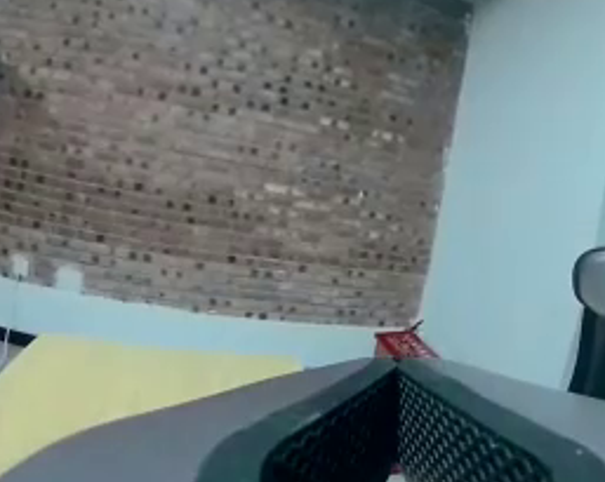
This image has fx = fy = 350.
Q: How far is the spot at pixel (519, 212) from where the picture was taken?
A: It's roughly 1.36 m from the lens.
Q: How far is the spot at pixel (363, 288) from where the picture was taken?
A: It's roughly 2.05 m from the lens.
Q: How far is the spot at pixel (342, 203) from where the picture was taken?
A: It's roughly 1.93 m from the lens.
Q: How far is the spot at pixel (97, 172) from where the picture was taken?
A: It's roughly 1.70 m from the lens.
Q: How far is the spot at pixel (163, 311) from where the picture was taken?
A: It's roughly 1.90 m from the lens.
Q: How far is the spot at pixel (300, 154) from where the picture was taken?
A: It's roughly 1.84 m from the lens.
